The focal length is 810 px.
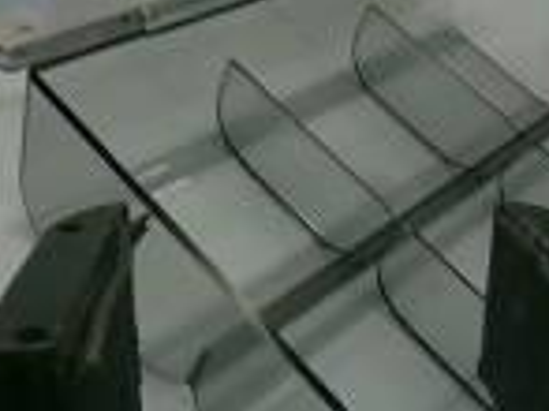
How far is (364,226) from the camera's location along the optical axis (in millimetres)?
204

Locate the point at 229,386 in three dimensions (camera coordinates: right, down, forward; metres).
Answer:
(-0.009, 0.034, 0.152)

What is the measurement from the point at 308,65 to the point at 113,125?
0.075 meters

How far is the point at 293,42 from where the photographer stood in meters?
0.227

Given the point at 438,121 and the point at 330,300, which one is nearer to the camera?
the point at 330,300

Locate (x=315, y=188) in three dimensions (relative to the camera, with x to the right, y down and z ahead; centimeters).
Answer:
(1.0, -0.4, 21.0)

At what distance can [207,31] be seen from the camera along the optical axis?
0.630 ft

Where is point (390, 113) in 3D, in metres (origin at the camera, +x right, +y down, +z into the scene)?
(0.036, -0.028, 0.254)

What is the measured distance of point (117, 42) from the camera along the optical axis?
0.563ft

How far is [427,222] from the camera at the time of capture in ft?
0.701

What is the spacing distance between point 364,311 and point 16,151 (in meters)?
0.096

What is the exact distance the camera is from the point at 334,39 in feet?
0.802

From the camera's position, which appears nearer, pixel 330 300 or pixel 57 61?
pixel 57 61

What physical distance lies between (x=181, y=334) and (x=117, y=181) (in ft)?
0.105

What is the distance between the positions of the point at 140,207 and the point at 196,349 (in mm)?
30

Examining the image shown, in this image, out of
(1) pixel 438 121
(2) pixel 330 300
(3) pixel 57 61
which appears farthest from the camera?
(1) pixel 438 121

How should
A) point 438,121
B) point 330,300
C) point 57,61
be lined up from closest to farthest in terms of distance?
1. point 57,61
2. point 330,300
3. point 438,121

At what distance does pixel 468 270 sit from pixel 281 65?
7.8 centimetres

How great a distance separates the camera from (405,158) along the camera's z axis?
24.4cm

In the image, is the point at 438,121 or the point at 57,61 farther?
the point at 438,121

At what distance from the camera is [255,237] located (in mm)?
208

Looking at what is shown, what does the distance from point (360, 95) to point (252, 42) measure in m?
0.055

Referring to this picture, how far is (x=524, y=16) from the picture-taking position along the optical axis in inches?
10.83
